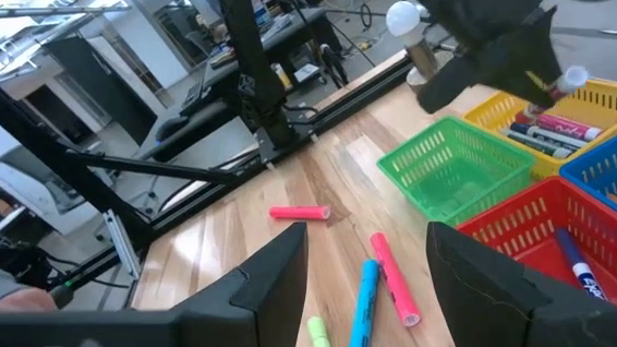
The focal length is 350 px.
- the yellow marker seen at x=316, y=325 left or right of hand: left
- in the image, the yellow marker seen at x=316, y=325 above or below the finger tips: below
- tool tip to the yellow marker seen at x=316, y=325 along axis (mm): 182
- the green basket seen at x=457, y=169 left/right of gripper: right
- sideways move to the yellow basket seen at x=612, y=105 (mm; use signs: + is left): -272
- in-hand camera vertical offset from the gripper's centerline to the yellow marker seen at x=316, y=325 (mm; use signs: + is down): 212
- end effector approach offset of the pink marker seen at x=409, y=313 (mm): 154
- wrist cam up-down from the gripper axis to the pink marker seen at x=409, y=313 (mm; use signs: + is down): 171
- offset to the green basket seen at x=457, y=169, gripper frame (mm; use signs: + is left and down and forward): (-146, 99, 328)
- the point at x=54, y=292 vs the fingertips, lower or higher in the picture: lower
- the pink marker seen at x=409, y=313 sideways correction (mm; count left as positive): -56
